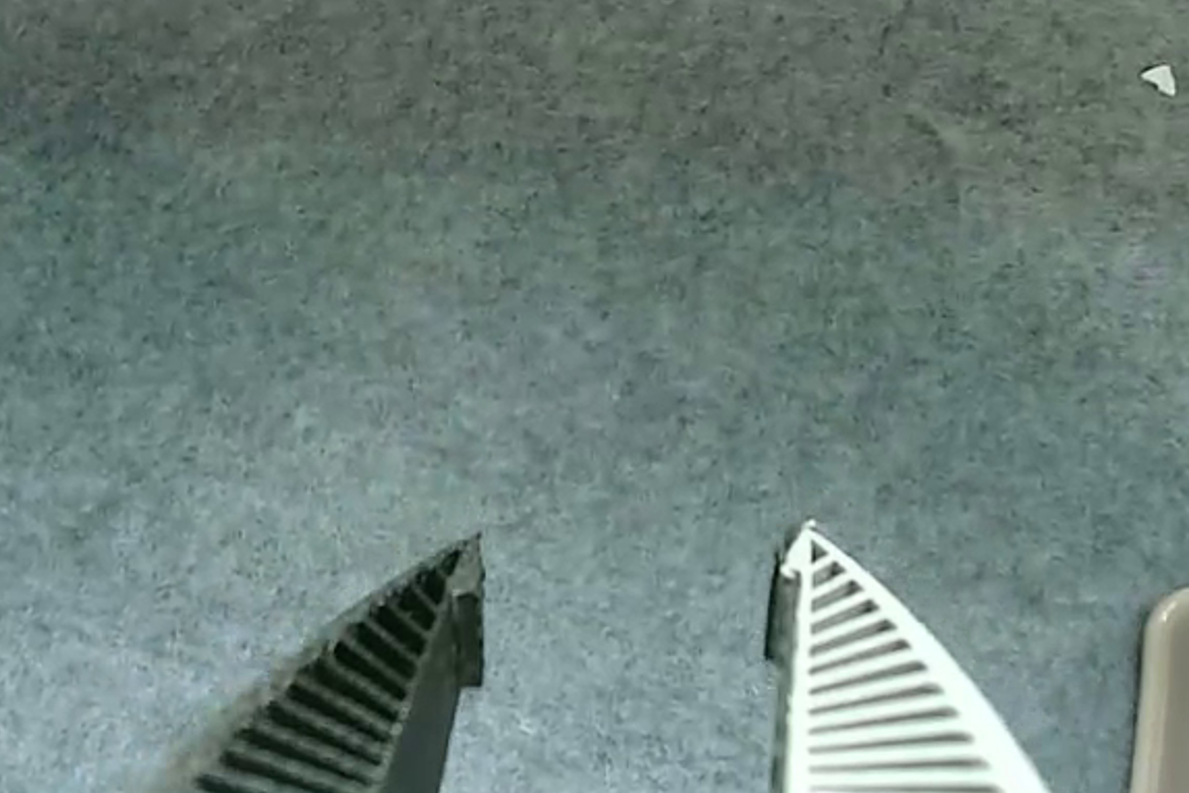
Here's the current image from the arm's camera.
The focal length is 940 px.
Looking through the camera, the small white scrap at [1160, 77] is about 31.3 centimeters away.
